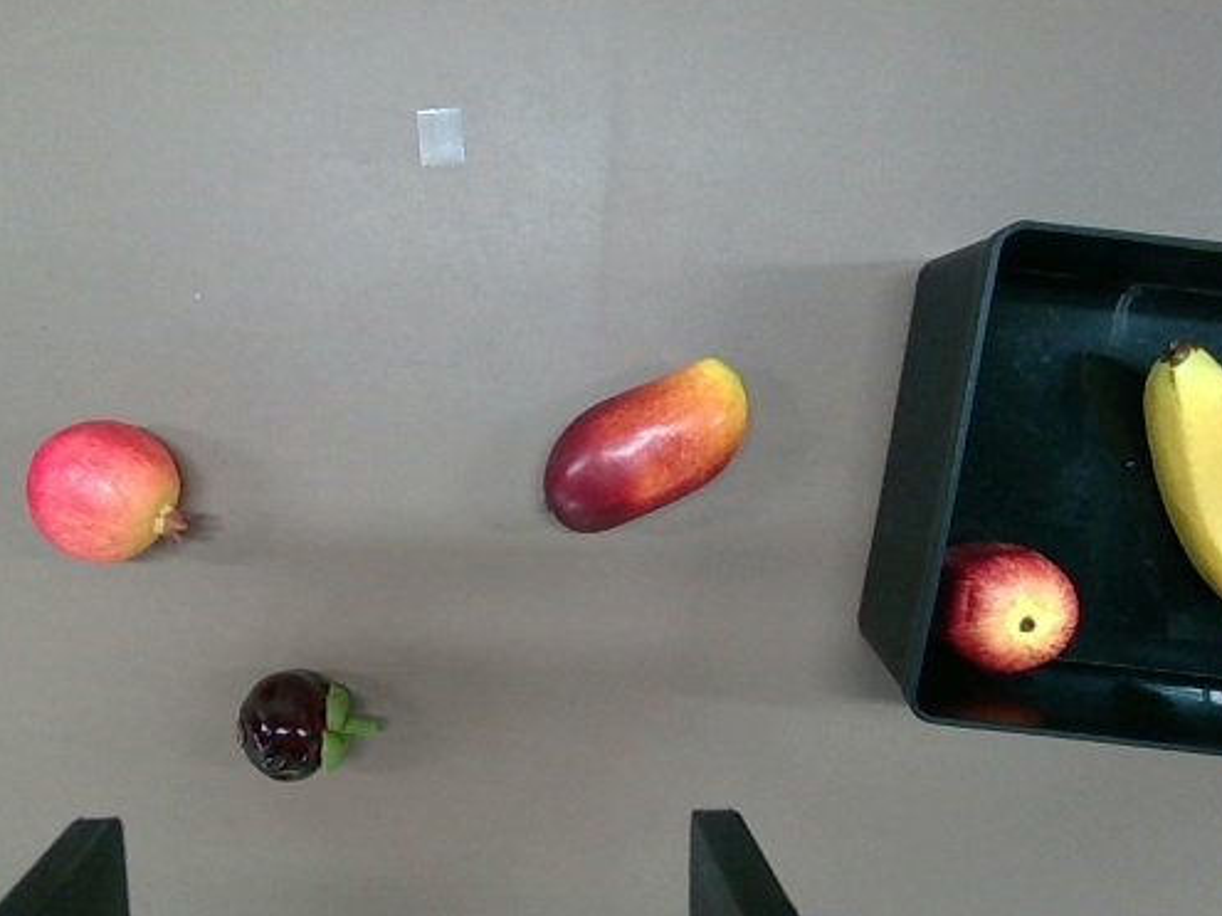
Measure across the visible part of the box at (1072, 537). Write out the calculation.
Real span ~ 24.4 cm
Edge pixels: (1052, 733), (1106, 230)
Span in the image = sqrt((1106 - 1052)**2 + (733 - 230)**2) = 506 px
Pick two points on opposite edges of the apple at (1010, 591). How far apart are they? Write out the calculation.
Real span ~ 6.9 cm
Edge pixels: (1001, 673), (1016, 543)
Span in the image = sqrt((1016 - 1001)**2 + (673 - 543)**2) = 131 px
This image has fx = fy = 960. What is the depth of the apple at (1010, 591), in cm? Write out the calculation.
Depth = focal length * real span / span in the image = 960 * 6.9 / 131 = 50.6 cm
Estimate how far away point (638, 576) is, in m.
0.559
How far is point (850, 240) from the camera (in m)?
0.525
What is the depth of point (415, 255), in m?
0.532
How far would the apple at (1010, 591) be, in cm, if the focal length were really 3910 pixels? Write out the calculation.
Depth = focal length * real span / span in the image = 3910 * 6.9 / 131 = 205.9 cm
